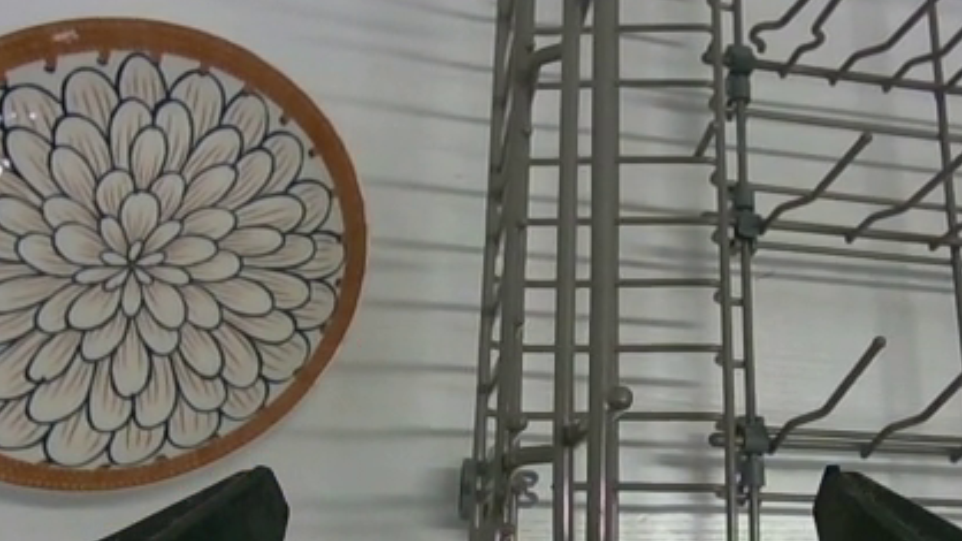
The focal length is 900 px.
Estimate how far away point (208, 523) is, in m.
0.118
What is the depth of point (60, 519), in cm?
36.1
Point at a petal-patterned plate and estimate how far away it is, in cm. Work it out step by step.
Position in the image: (102, 252)
Edge pixels: (103, 19), (103, 489)
Size in pixels = 489 - 19 = 470 px
Real size: about 20.5 cm
Depth = focal length * real size / size in pixels = 900 * 20.5 / 470 = 39.3 cm
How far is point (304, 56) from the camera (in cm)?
43.2
